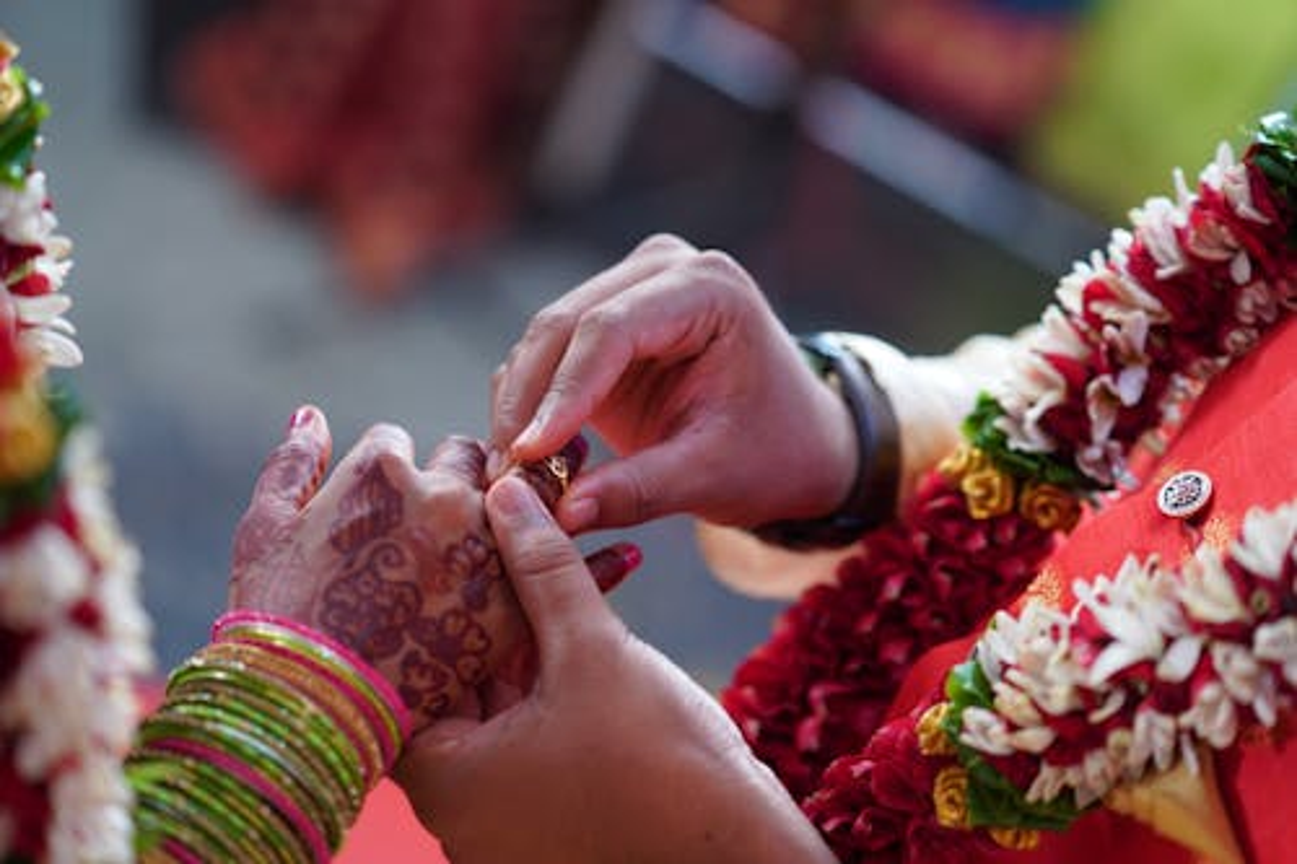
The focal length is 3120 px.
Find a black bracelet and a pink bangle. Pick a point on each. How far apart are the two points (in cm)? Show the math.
Black bracelet: pixel (870, 452), depth: about 110.4 cm
Pink bangle: pixel (333, 647), depth: about 90.5 cm
Difference across the image: about 17.9 cm
Depth difference = 110.4 - 90.5 = 19.9 cm
Distance = sqrt(difference across the image^2 + depth difference^2) = sqrt(17.9^2 + 19.9^2) = 26.8 cm
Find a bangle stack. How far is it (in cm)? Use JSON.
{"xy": [263, 748], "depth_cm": 86.8}
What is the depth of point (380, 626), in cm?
93.5
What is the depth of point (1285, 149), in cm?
100.8
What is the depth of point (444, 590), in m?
0.955
